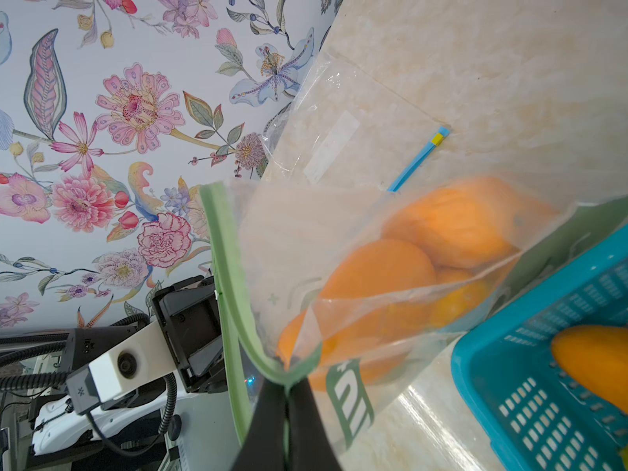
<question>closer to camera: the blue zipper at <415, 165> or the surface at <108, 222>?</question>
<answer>The blue zipper at <415, 165>.</answer>
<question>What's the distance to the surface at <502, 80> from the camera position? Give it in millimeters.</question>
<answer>It's about 331 millimetres away.</answer>
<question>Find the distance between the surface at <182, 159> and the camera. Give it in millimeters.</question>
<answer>It's about 570 millimetres away.</answer>
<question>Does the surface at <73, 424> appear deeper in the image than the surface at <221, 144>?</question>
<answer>no</answer>
